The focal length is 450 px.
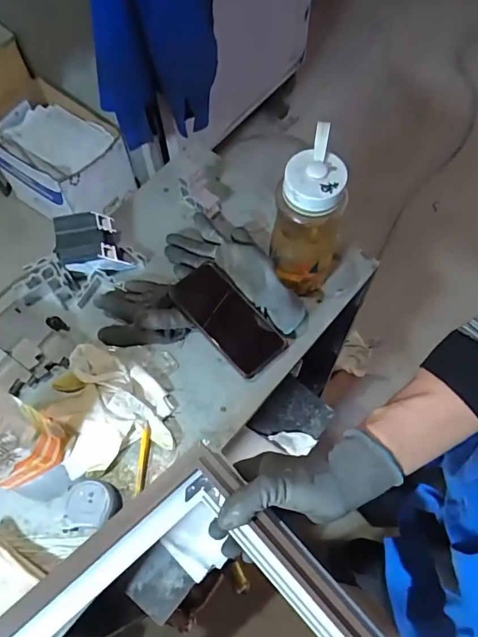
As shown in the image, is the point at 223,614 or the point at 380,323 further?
the point at 380,323

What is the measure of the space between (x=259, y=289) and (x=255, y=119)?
1.56 meters

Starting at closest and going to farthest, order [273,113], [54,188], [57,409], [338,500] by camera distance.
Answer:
[338,500] < [57,409] < [54,188] < [273,113]

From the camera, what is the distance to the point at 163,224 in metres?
0.71

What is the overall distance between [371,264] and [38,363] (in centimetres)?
47.7

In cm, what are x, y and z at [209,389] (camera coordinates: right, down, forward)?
(-3.8, 9.5, 58.9)

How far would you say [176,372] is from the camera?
602mm

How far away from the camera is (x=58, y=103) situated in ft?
6.05

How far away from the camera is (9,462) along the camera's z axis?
47.0 cm

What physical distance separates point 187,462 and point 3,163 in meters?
1.72

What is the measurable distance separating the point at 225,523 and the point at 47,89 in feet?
6.11

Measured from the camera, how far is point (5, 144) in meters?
1.76

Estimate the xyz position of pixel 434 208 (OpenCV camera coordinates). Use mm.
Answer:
(752, -413, 1818)

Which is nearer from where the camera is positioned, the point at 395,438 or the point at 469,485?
the point at 469,485

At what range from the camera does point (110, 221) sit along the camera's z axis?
2.248 ft

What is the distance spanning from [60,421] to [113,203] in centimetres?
144.4

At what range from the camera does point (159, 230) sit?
0.72 meters

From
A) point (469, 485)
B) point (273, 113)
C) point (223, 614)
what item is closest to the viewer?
point (469, 485)

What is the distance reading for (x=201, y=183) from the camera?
0.73m

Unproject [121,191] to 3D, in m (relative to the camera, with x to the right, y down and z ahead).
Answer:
(-0.455, -0.479, 1.857)

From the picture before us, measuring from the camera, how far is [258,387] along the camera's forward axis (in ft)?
1.94

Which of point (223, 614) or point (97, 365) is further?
point (223, 614)

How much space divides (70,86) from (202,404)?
1.58 m
